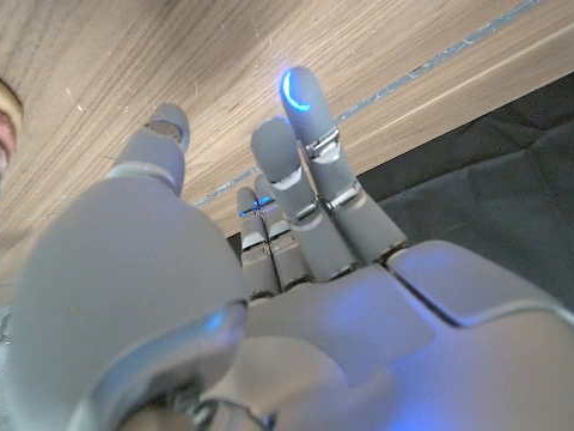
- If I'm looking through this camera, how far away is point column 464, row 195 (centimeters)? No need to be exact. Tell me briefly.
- 51 cm, roughly.
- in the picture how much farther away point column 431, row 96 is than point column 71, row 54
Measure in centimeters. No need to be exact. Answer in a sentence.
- My estimate is 21 cm.
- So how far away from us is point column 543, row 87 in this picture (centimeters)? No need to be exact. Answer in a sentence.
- That's 48 cm.
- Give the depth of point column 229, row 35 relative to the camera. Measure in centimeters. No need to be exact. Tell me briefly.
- About 20 cm from the camera.
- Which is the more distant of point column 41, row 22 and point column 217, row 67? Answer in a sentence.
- My answer is point column 217, row 67.
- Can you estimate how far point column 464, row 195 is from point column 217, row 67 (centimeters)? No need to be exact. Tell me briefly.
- 48 cm or so.
